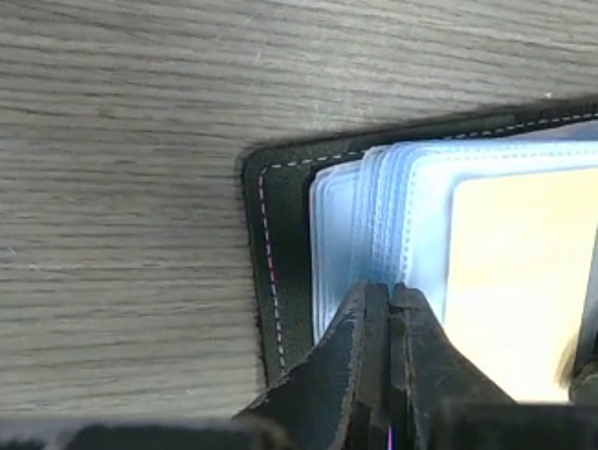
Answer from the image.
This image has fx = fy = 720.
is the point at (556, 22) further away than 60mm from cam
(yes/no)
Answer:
Yes
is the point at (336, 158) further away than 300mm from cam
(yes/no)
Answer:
No
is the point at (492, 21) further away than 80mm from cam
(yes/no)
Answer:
Yes
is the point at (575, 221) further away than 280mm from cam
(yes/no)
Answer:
No
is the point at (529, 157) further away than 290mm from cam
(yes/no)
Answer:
No
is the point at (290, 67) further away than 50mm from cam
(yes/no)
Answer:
Yes
